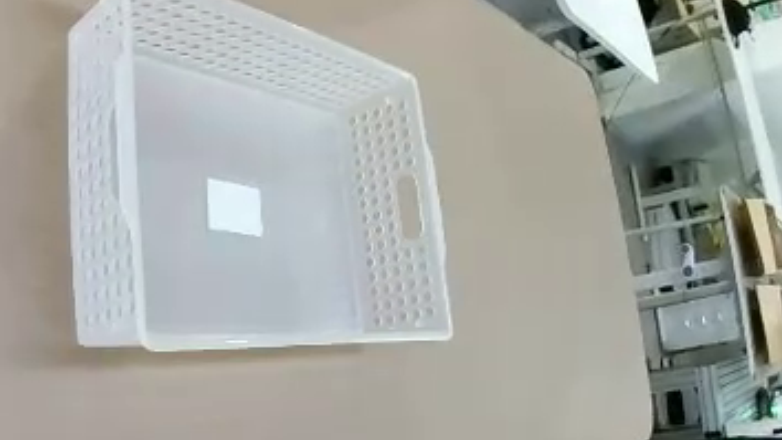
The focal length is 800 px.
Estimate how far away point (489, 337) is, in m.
0.787
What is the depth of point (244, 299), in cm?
53.1
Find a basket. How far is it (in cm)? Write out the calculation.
Pixel: (257, 204)
Opposite edges: (250, 9), (263, 345)
Size in pixels = √((263 − 250)² + (345 − 9)²) = 336 px
Real size ≈ 22.2 cm
Depth = focal length × real size ÷ size in pixels = 800 × 22.2 ÷ 336 = 52.9 cm
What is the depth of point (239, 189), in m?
0.550
